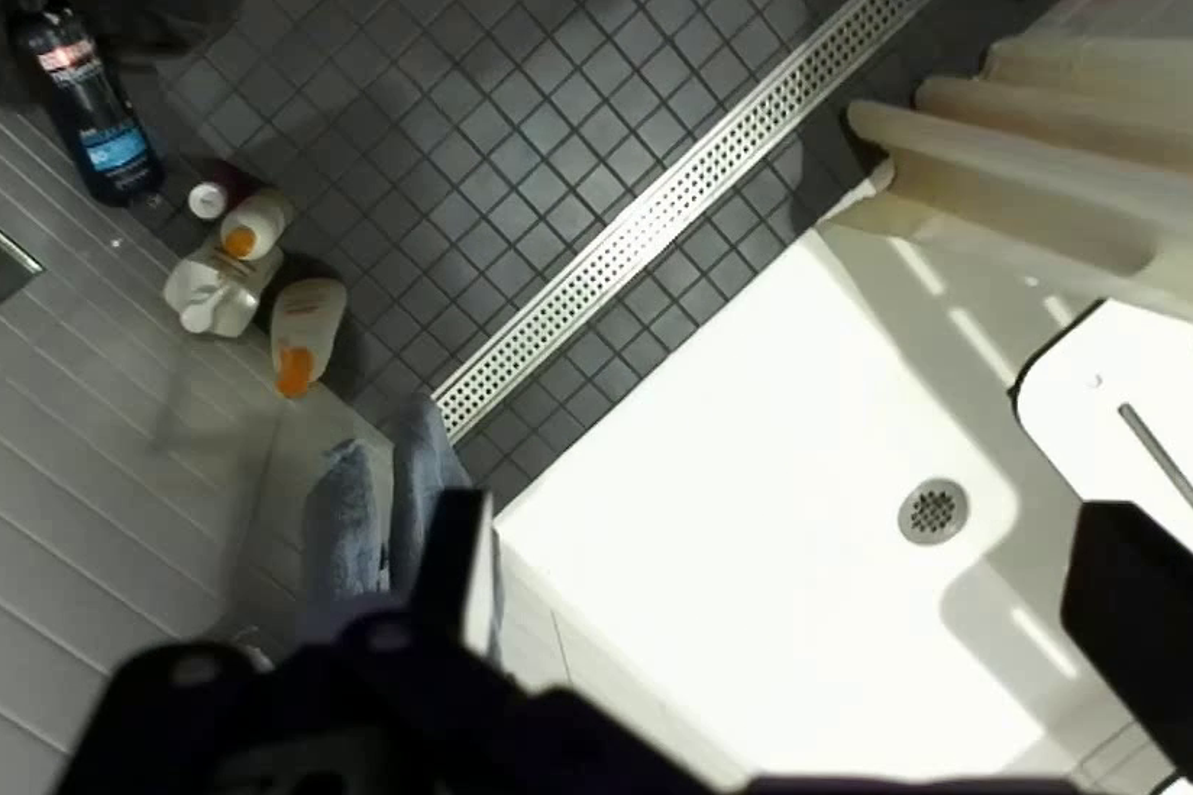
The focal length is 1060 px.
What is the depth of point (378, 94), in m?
1.211
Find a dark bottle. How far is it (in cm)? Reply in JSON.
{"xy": [89, 104], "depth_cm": 103.9}
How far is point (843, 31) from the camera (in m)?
1.254
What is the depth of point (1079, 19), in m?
1.169
